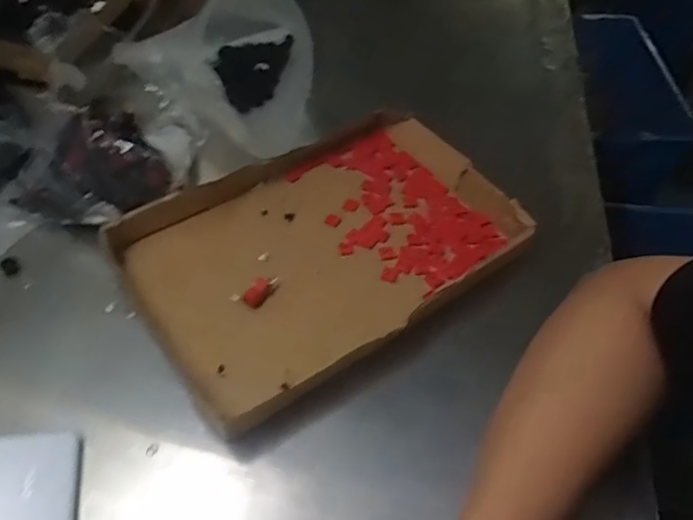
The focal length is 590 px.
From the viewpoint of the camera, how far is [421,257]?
52.3 centimetres

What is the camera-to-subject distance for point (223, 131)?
577mm

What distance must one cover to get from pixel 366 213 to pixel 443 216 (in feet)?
0.236

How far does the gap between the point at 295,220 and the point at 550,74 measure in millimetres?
372

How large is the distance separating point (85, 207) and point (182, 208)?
0.276 feet

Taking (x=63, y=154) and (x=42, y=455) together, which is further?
(x=63, y=154)

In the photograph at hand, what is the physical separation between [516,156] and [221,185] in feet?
1.336

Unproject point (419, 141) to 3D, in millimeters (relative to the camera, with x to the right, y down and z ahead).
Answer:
(76, -124, 618)

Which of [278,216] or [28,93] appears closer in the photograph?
[278,216]

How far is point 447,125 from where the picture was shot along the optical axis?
740mm

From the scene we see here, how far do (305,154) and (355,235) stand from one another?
109 millimetres

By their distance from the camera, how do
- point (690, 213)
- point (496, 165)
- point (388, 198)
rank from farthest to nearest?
1. point (690, 213)
2. point (496, 165)
3. point (388, 198)

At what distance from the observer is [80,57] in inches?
26.17

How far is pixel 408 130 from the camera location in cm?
61.9

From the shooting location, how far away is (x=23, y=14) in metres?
0.702

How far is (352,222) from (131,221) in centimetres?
19.9

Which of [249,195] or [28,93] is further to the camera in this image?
[28,93]

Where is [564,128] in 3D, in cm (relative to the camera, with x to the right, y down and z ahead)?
(27.4, -16.6, 74.3)

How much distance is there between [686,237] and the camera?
1254 millimetres

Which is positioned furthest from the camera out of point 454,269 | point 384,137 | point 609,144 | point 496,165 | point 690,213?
point 609,144

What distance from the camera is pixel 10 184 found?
55.4 cm

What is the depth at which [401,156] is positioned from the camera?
0.608 meters

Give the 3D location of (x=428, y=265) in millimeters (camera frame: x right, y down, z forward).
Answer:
(72, 5, 517)
